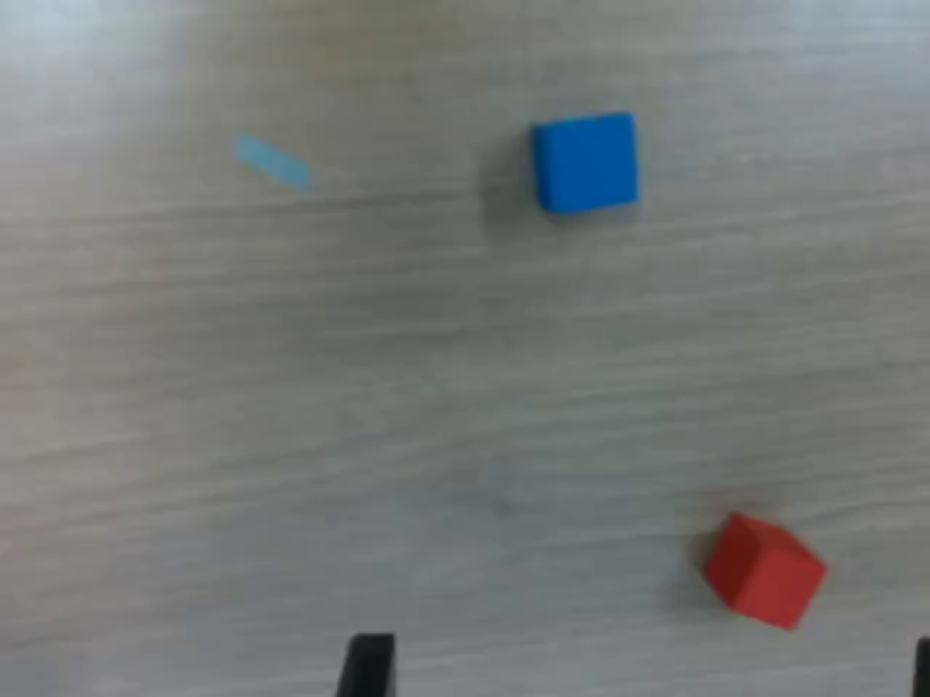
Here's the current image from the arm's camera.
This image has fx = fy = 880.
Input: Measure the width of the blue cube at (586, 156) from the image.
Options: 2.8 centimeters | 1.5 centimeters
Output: 2.8 centimeters
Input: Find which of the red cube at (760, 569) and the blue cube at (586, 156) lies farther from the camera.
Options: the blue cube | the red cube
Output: the red cube
